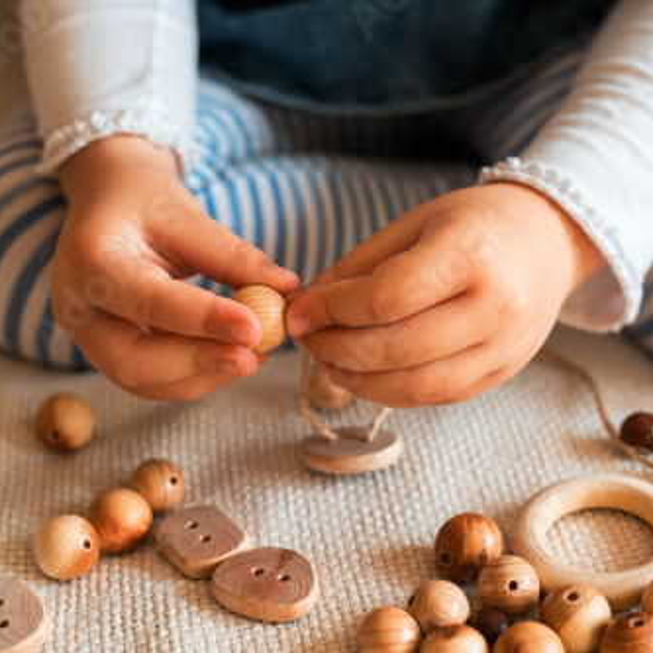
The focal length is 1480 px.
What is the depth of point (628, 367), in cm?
55.9
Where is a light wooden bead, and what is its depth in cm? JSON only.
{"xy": [528, 640], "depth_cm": 40.7}
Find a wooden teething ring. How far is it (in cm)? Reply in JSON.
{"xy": [616, 501], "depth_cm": 47.1}
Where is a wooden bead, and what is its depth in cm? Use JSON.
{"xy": [265, 585], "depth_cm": 43.5}
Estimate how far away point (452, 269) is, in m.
0.43
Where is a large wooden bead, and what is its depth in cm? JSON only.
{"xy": [467, 546], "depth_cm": 44.0}
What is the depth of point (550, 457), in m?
0.50
